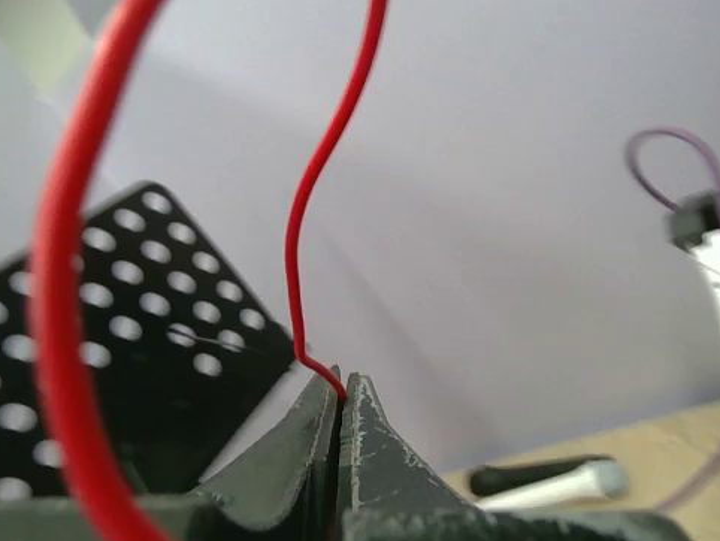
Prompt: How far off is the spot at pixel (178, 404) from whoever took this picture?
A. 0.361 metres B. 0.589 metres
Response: B.

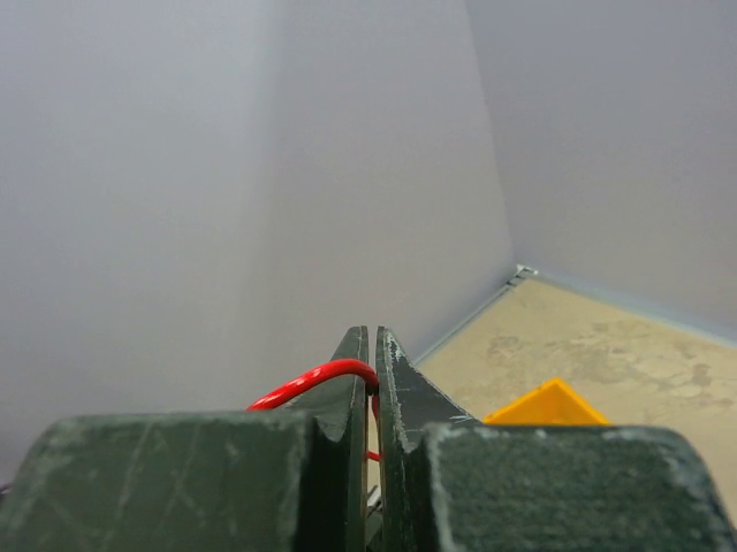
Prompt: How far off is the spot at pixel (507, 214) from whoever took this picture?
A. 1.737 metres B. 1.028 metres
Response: B.

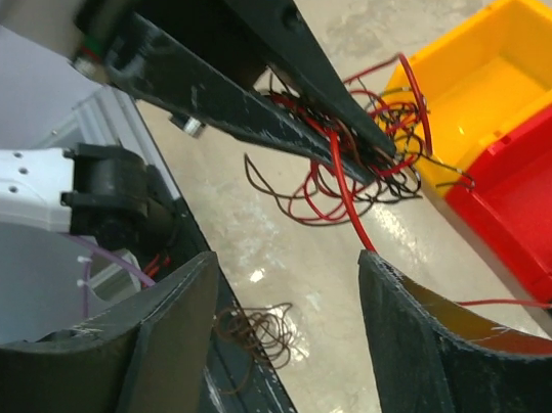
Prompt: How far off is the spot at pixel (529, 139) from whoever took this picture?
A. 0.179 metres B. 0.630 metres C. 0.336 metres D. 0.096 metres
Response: C.

